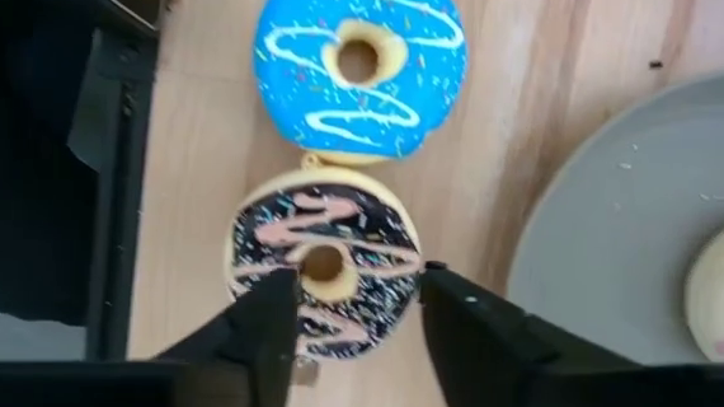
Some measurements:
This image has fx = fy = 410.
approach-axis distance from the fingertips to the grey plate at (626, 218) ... 7.6 cm
